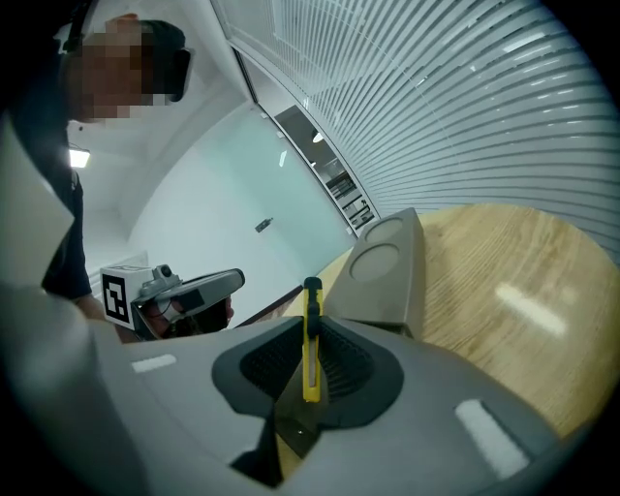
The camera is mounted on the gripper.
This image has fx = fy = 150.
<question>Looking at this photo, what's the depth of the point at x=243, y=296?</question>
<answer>roughly 1.92 m</answer>
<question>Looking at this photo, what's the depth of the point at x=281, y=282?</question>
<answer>roughly 1.91 m</answer>
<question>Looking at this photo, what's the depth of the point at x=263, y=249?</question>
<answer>roughly 1.75 m</answer>
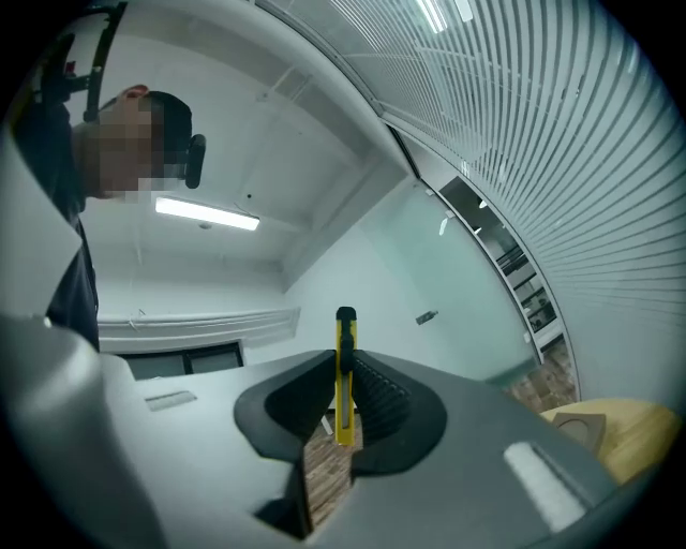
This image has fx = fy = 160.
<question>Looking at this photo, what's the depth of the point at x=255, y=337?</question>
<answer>roughly 2.59 m</answer>
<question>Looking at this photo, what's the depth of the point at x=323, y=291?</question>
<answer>roughly 2.58 m</answer>
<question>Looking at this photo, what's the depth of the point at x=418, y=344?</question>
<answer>roughly 1.58 m</answer>
